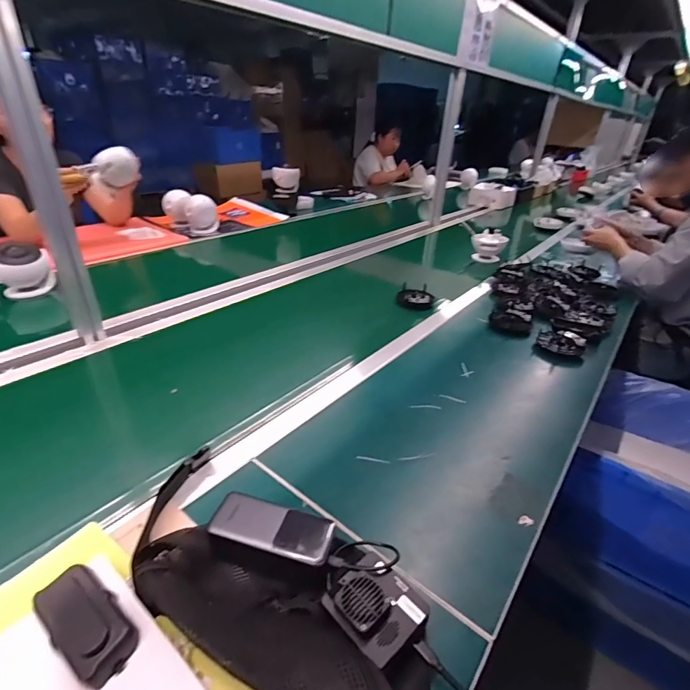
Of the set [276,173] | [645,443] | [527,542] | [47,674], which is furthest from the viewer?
[276,173]

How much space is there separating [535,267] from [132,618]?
51.79 inches

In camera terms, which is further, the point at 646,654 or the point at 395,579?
the point at 646,654

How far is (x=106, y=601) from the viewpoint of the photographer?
1.204 ft

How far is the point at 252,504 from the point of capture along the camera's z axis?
0.435 meters

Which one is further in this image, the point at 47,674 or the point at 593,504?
the point at 593,504

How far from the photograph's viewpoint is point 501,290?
1.101 metres

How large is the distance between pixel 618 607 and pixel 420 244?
145.4 centimetres

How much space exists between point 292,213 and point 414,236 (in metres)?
0.570

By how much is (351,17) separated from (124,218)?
3.481ft

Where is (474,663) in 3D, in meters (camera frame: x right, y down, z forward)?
(0.119, 0.291, 0.364)

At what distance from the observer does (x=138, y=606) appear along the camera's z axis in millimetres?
376

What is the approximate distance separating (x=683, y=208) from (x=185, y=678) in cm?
290.2

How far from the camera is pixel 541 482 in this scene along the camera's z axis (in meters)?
0.549

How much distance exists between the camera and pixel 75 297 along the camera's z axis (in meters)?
0.751

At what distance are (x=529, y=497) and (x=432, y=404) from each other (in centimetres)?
22.0

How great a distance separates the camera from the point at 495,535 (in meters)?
0.482

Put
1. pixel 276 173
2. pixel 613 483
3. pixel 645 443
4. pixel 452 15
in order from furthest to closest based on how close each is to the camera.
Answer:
pixel 276 173
pixel 452 15
pixel 645 443
pixel 613 483

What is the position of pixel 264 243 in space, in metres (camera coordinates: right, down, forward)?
(-0.371, -0.468, 1.841)

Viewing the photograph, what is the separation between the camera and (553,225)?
1870 millimetres

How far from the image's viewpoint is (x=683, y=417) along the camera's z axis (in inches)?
41.72

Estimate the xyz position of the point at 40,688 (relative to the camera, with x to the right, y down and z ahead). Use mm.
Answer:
(-251, 283, 327)

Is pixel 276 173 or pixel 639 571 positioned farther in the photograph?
pixel 276 173
